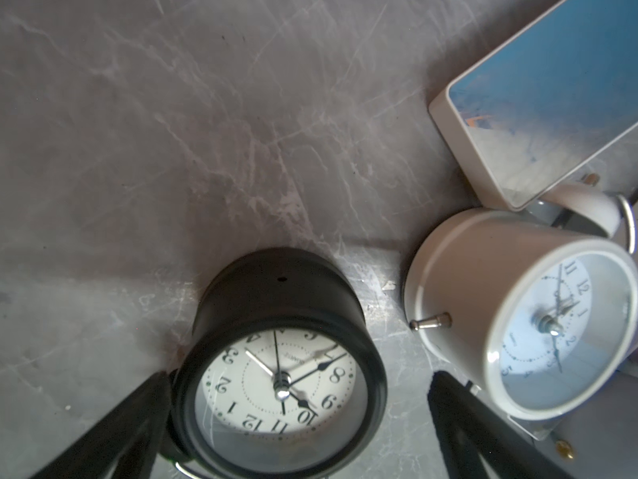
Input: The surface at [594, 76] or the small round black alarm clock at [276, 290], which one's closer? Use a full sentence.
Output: Looking at the small round black alarm clock at [276, 290] and the surface at [594, 76], the camera sits closer to the small round black alarm clock at [276, 290].
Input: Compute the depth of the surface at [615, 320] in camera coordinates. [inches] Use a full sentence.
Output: The surface at [615, 320] sits 4.7 in from the camera.
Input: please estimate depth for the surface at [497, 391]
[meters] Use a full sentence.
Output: The distance between the lens and the surface at [497, 391] is 0.108 m.
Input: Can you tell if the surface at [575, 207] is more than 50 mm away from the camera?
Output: yep
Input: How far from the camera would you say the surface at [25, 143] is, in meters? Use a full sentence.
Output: The surface at [25, 143] appears at a camera distance of 0.101 m.
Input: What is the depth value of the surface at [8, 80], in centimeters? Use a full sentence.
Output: Measured from the camera, the surface at [8, 80] is 9.5 cm away.
